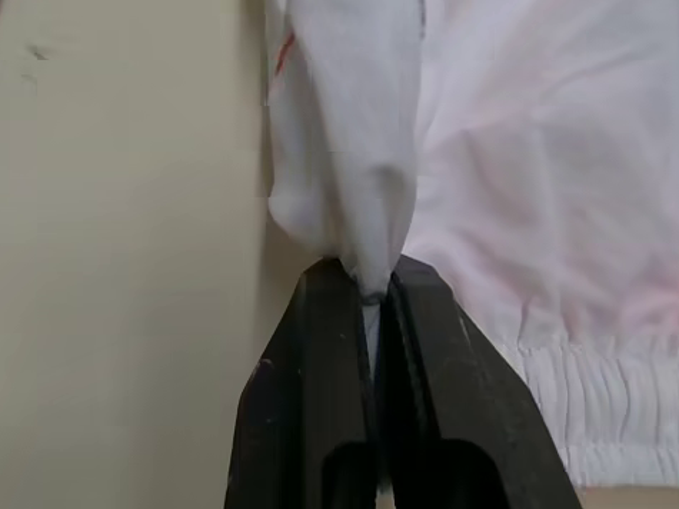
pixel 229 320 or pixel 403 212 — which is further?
pixel 229 320

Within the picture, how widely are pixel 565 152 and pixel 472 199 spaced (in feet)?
0.068

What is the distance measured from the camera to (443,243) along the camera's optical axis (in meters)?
0.103

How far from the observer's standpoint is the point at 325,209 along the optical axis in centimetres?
8.1

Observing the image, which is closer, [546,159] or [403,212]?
[403,212]

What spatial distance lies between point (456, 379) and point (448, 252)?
4.0 cm

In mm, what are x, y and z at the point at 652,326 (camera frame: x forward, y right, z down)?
(104, 55, 13)

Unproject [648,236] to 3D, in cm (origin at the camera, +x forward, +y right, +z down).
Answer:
(10.7, 5.7, -0.3)

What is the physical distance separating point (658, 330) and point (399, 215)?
58 mm

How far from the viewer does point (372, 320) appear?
0.079 m

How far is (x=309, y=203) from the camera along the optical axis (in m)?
0.083

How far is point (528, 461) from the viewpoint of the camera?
0.061 m

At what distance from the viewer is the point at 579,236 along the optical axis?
0.345 ft

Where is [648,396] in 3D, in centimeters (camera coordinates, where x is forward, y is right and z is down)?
(9.9, 5.2, 2.4)

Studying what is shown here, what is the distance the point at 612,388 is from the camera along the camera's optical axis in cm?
9.9

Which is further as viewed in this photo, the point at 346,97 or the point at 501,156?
the point at 501,156

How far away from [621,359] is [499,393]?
4.7cm

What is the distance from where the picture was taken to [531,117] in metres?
0.109

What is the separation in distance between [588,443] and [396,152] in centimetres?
5.9

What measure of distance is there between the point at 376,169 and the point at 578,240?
0.048 metres

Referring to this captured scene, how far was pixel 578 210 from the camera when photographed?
10.7 cm
